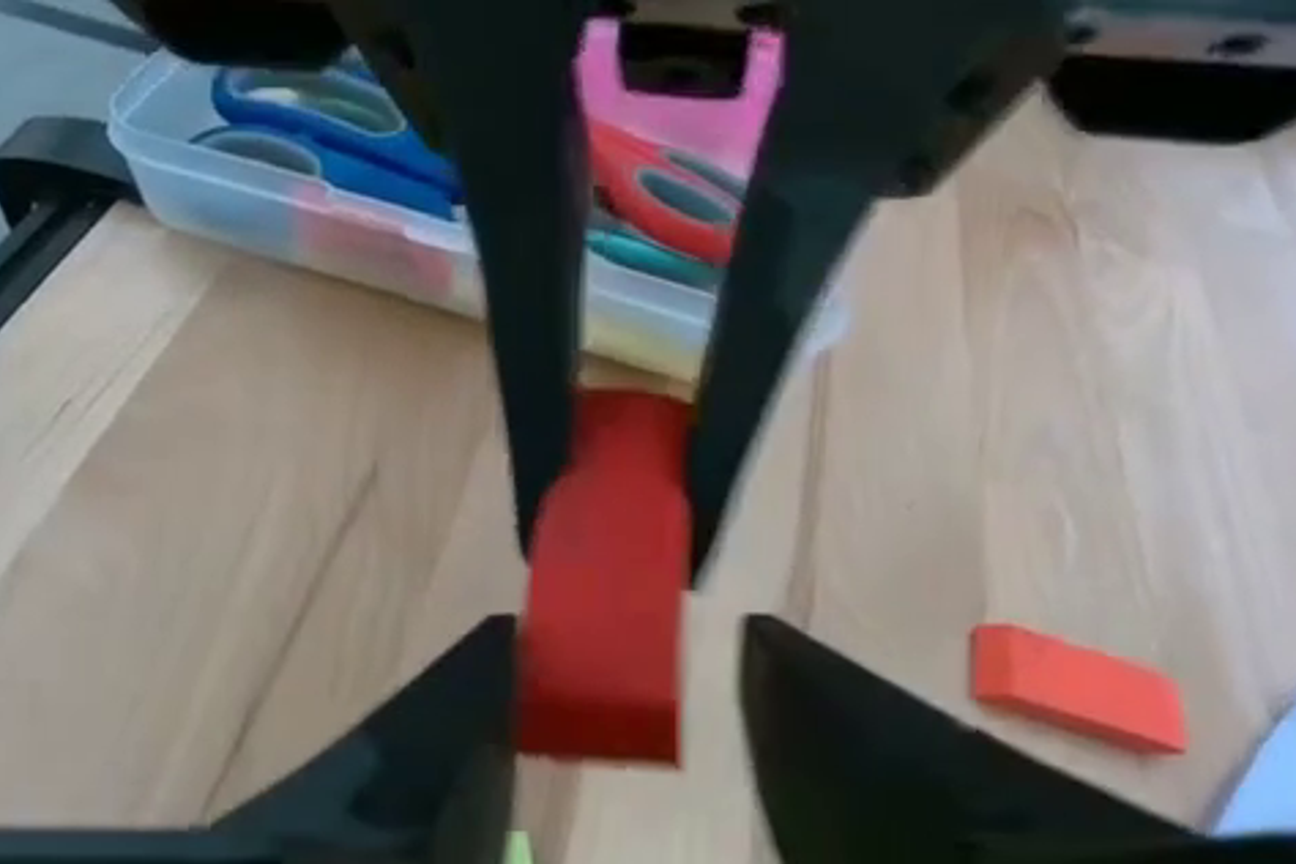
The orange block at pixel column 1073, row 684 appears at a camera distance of 21.4 centimetres.
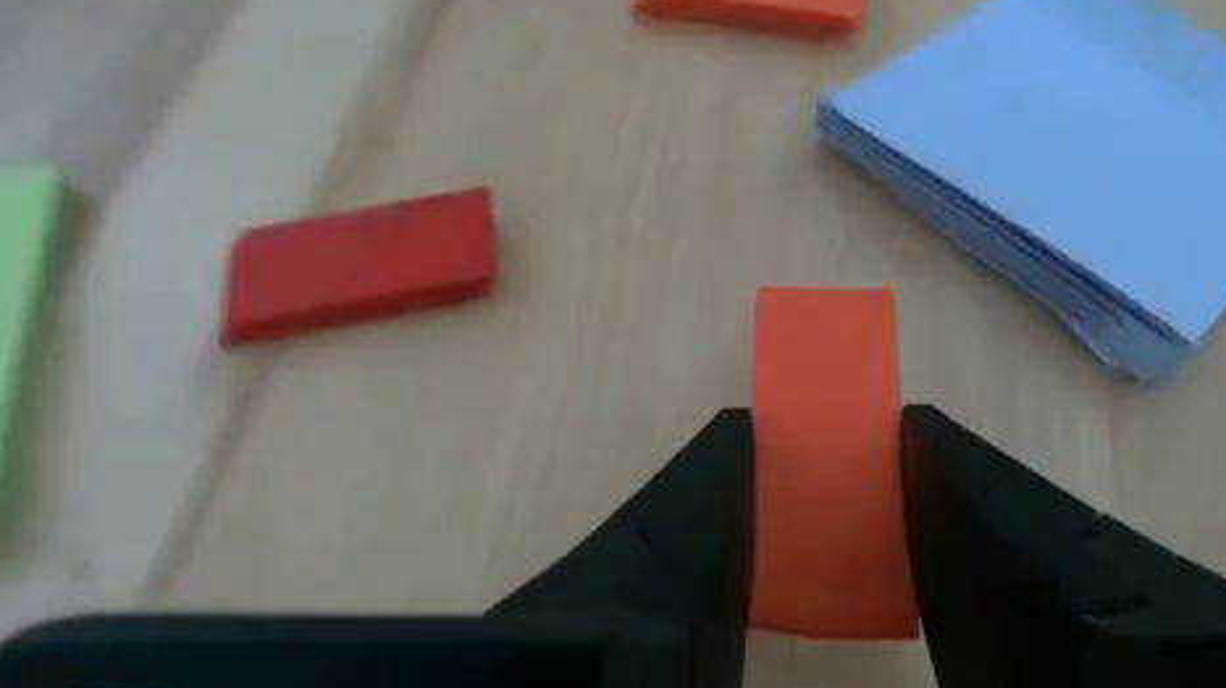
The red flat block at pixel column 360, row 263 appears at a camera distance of 14.8 centimetres.
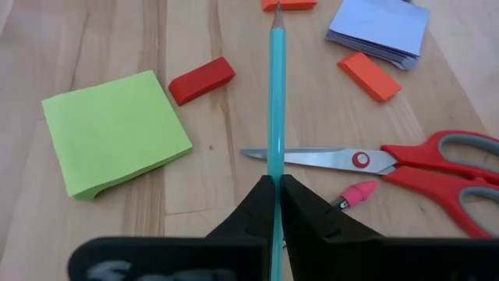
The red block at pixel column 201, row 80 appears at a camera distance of 19.1 centimetres.
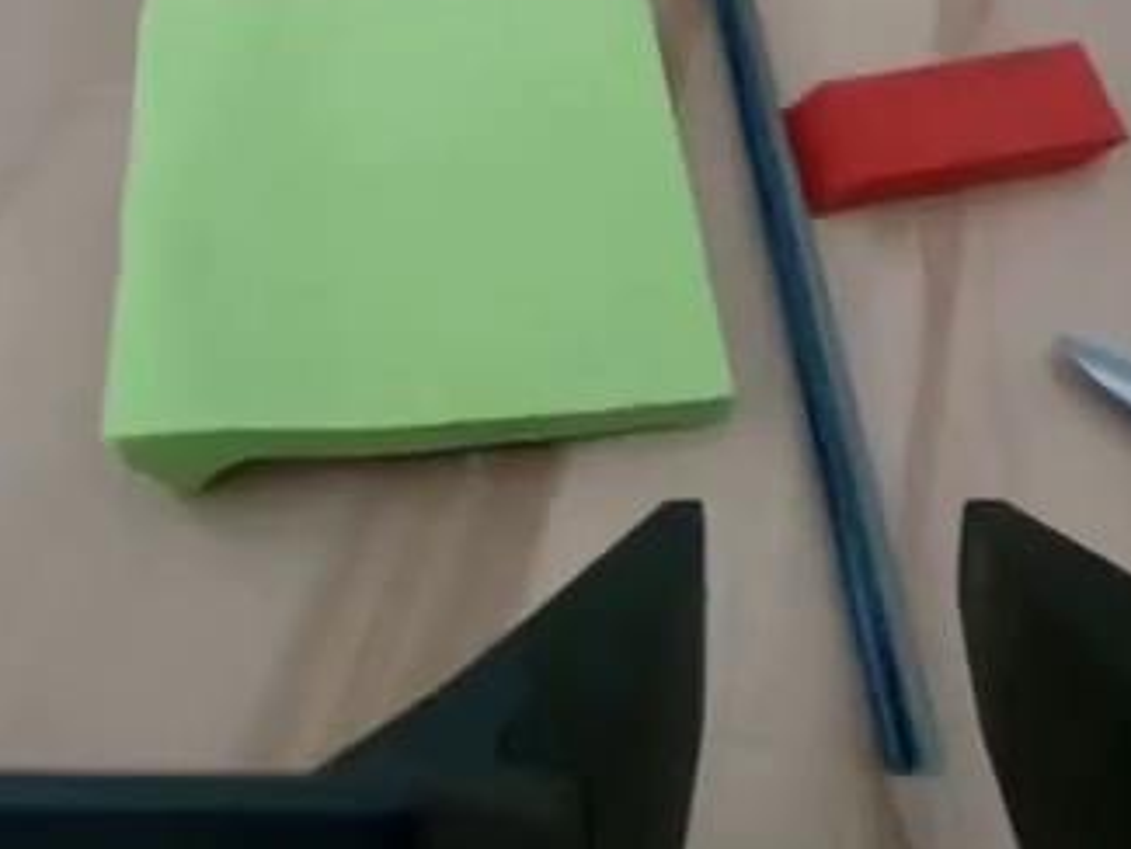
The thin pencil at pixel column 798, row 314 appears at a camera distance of 15.7 centimetres.
